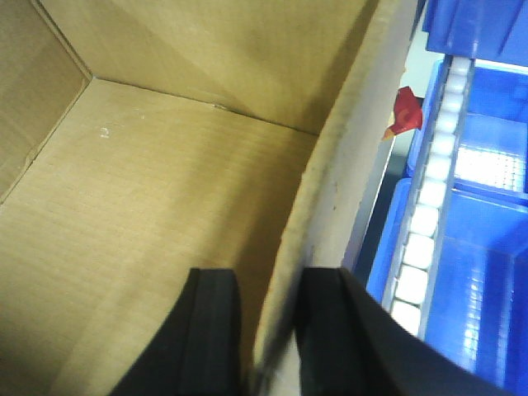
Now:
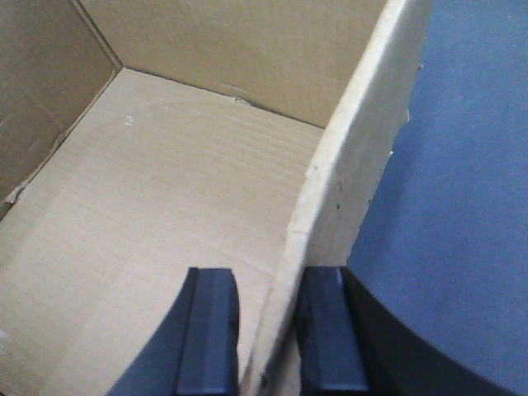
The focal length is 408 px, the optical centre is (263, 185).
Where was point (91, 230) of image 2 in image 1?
[70, 249]
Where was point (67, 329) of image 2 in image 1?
[51, 357]
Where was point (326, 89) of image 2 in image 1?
[309, 92]
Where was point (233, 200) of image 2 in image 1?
[219, 209]
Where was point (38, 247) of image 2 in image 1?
[13, 271]
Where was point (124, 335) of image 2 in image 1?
[114, 359]
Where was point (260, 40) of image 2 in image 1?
[239, 44]
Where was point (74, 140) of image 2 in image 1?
[44, 154]
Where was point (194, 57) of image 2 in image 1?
[169, 62]
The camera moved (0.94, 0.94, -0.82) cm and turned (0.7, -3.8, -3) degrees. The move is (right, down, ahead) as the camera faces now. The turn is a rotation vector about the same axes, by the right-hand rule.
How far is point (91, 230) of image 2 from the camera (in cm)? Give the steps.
Same point in image 1: (70, 249)
Lens distortion: small
With the camera's turn undone = (70, 249) rotated by (-0.7, 3.8, 3) degrees = (99, 243)
Parallax in y = 243 - 230 = 13 px
Pixels from centre = 243 - 185 = 58 px
Depth = (focal length * move down - pixels from centre * move ahead) / parallax = (408 * 0.94 - 58 * (-0.82)) / 13 = (383.52 - (-47.56)) / 13 = 431.08 / 13 = 33.2 cm
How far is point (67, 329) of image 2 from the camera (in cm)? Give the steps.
Same point in image 1: (51, 357)
Lens distortion: small
With the camera's turn undone = (51, 357) rotated by (-0.7, 3.8, 3) degrees = (75, 347)
Parallax in y = 347 - 329 = 18 px
Pixels from centre = 347 - 185 = 162 px
Depth = (focal length * move down - pixels from centre * move ahead) / parallax = (408 * 0.94 - 162 * (-0.82)) / 18 = (383.52 - (-132.84)) / 18 = 516.36 / 18 = 28.7 cm
